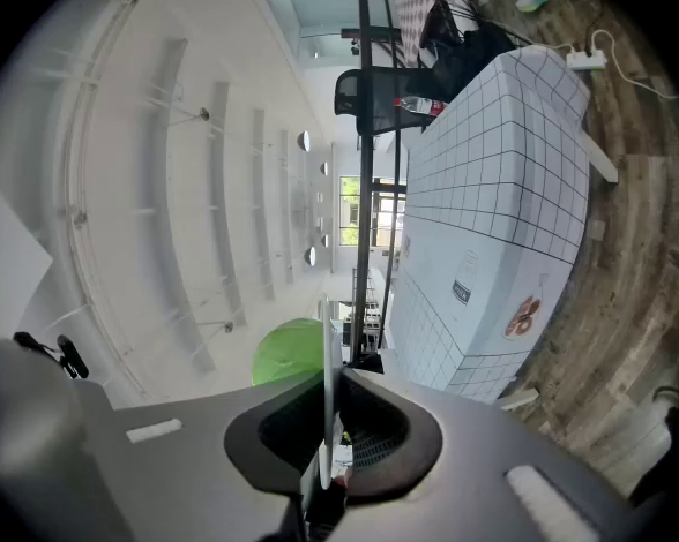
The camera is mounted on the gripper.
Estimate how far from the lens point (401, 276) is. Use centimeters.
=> 105.2 centimeters
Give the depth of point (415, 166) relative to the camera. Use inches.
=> 31.4 inches
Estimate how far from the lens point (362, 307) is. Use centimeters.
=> 133.3 centimeters
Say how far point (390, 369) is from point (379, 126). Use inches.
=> 54.6 inches
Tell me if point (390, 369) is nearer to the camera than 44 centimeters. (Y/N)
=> N
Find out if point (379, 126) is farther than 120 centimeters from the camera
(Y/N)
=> N
